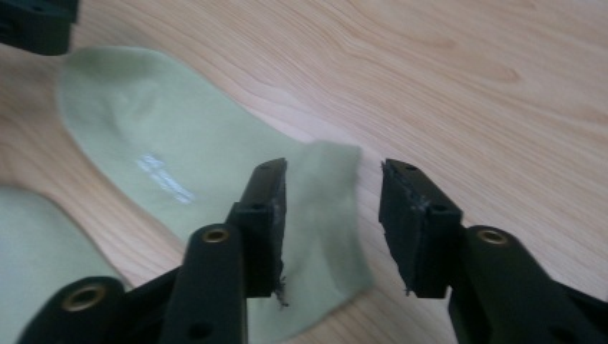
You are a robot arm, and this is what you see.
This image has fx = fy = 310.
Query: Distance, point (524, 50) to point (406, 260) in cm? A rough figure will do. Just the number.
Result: 18
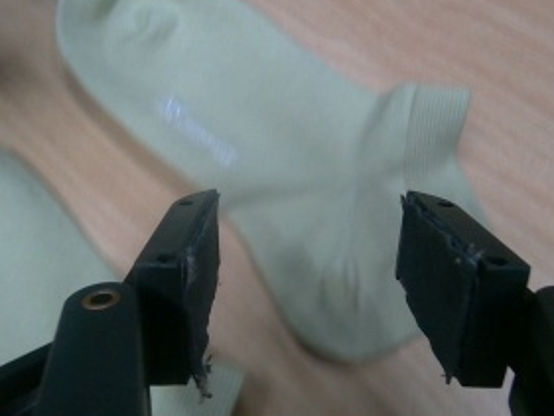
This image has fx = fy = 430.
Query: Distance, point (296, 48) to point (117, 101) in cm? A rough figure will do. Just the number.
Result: 8
